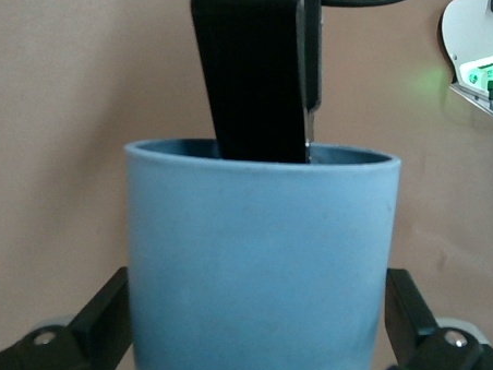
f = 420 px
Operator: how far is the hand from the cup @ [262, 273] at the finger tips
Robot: 0.066 metres
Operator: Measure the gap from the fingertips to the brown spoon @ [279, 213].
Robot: I can't spot any brown spoon.
